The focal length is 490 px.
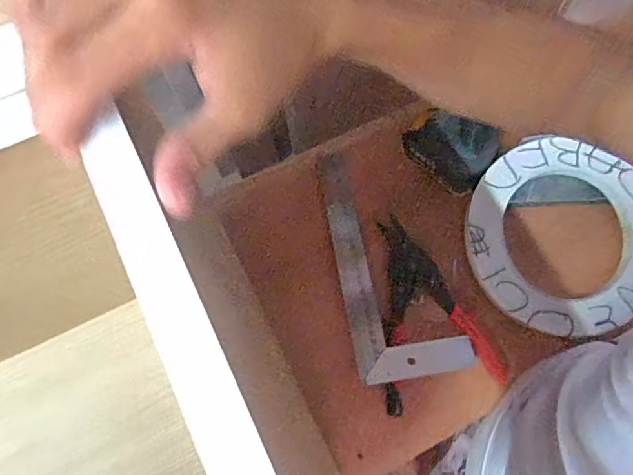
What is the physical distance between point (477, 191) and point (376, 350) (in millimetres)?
236

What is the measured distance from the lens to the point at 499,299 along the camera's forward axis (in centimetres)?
57.9

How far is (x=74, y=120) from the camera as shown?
21.5 cm

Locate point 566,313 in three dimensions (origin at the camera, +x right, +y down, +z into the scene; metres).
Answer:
(0.300, 0.092, 0.571)

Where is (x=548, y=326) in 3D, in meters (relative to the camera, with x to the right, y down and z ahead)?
(0.277, 0.107, 0.570)

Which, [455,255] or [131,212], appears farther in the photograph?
[455,255]

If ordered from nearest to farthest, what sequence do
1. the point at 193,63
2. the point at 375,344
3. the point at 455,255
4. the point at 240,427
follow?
the point at 240,427, the point at 193,63, the point at 375,344, the point at 455,255

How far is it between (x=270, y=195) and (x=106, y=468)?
13.86 inches

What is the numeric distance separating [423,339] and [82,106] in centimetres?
44.6

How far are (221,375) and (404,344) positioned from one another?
15.38 inches

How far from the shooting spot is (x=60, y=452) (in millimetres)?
519

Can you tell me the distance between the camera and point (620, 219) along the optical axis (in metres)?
0.595

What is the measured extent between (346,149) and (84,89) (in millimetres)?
464

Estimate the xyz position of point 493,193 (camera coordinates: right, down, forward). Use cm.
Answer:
(22.5, -5.6, 60.7)

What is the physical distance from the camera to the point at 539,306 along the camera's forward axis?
22.53 inches

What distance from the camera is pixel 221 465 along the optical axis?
0.186m

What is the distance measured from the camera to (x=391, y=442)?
58.7 cm

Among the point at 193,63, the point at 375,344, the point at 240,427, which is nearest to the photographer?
the point at 240,427

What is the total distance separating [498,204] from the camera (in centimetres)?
60.4

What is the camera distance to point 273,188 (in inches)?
25.21

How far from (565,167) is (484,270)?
17.2 cm

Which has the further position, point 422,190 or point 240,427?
point 422,190

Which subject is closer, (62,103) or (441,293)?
(62,103)
